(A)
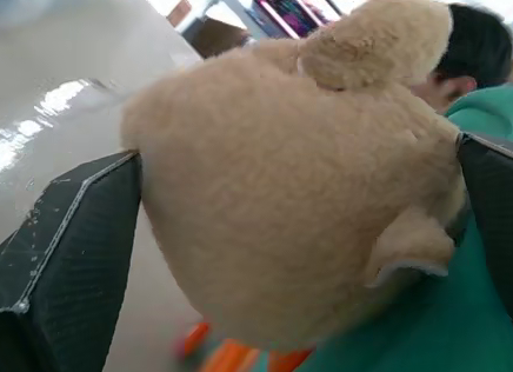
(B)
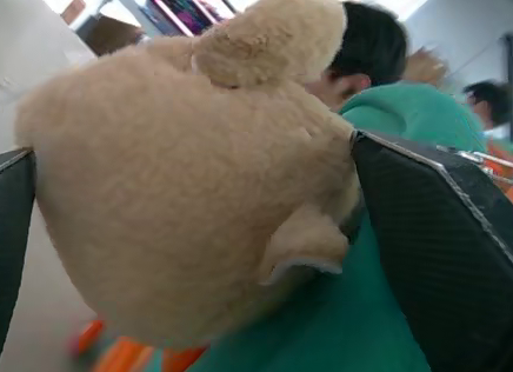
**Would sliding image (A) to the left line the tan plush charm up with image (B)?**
yes

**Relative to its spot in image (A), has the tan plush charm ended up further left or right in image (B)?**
left

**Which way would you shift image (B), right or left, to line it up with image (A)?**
right

